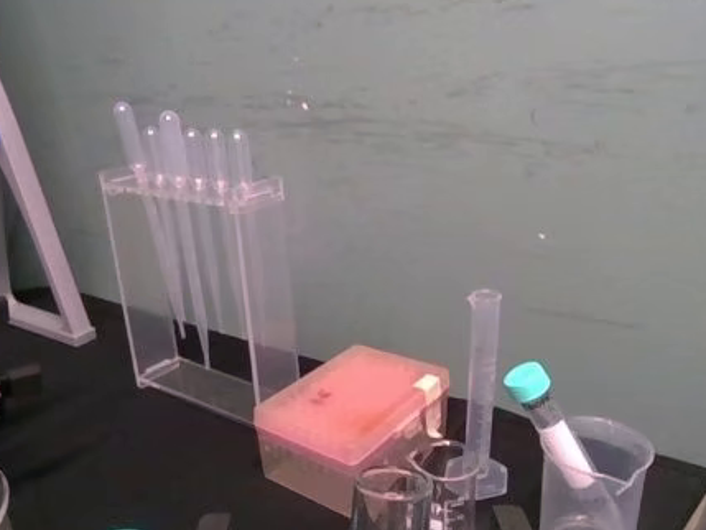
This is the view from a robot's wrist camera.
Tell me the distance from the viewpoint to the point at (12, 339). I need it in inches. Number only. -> 26.3
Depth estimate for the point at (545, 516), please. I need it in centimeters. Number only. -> 35.3
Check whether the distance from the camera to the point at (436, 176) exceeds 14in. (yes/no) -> yes
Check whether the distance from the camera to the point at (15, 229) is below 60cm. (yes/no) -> no
